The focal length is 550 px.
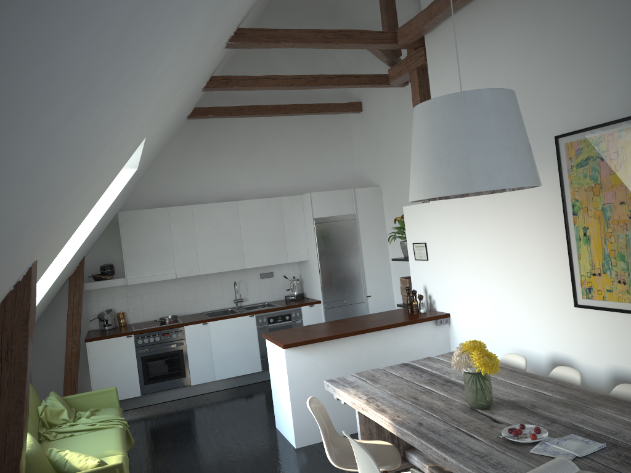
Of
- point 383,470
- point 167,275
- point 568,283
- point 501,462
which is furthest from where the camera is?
point 167,275

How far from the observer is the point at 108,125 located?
6.20ft

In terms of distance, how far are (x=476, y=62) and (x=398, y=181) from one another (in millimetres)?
2807

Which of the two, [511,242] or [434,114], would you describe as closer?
[434,114]

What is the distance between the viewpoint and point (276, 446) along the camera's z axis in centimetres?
482

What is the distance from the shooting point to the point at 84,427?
447 centimetres

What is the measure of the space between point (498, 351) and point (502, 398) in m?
1.58

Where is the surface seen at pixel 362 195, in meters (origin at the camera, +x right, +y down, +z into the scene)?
(0.65, -0.56, 7.53)

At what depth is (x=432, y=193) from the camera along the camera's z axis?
277 centimetres

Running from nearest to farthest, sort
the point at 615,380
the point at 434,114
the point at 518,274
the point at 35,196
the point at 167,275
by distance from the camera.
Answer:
the point at 35,196
the point at 434,114
the point at 615,380
the point at 518,274
the point at 167,275

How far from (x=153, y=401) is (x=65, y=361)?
1.11 m

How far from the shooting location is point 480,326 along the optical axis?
15.8 ft

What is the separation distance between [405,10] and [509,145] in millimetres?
4423

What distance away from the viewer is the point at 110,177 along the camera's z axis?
317 cm

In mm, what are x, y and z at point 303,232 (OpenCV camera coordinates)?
(-165, -55, 7518)

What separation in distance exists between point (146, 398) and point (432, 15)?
17.1 ft

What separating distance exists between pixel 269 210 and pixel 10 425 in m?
5.17

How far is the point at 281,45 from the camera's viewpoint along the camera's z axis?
477 cm

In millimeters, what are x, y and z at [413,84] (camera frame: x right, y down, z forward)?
(978, -1518, 5438)

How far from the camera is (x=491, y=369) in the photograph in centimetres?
290

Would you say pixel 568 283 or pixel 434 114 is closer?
pixel 434 114

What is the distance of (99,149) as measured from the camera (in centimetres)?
207

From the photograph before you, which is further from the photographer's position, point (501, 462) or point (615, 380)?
point (615, 380)
